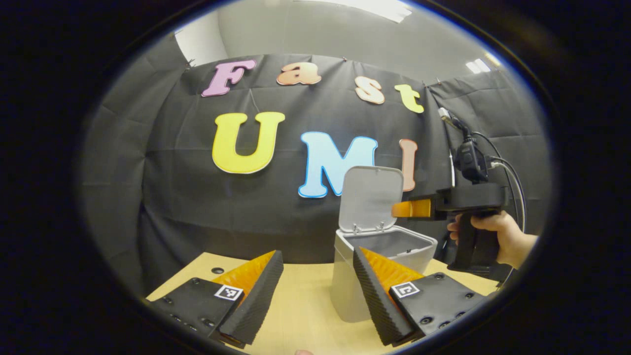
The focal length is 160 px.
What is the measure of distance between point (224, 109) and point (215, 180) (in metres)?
0.444

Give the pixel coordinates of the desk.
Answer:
[305, 315]

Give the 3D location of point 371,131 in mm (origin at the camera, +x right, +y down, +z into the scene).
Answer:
(326, -319, 796)

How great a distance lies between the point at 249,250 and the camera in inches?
26.16

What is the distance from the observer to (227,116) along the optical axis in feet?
2.161

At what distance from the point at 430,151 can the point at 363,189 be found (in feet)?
2.839

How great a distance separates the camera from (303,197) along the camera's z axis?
71.1 cm

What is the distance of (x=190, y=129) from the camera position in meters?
0.628

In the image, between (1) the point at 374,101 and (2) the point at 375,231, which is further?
(1) the point at 374,101

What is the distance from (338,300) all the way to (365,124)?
90.9 cm

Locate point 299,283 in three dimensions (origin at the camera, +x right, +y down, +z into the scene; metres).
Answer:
(-0.055, 0.453, 0.504)

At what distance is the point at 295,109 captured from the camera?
2.378 feet

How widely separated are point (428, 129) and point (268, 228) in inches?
51.09

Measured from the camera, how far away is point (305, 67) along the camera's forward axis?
0.763 meters

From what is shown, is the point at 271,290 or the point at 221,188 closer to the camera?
the point at 271,290

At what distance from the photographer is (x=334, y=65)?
2.579 ft

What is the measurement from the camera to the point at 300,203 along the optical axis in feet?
2.326

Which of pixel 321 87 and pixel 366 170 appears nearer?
pixel 366 170

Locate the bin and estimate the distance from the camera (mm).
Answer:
(347, 279), 305 mm
